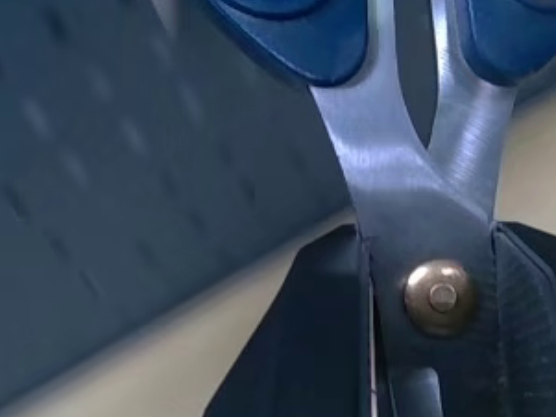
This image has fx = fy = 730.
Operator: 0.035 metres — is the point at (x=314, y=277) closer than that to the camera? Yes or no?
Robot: No.
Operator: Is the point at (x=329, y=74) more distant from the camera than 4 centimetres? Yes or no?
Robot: Yes.
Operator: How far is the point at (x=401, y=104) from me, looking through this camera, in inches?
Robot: 3.7 inches.
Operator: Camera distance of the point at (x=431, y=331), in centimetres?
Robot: 9.2 centimetres.
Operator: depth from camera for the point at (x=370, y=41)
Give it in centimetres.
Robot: 9.3 centimetres.
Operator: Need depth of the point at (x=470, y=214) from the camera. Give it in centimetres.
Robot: 9.3 centimetres.
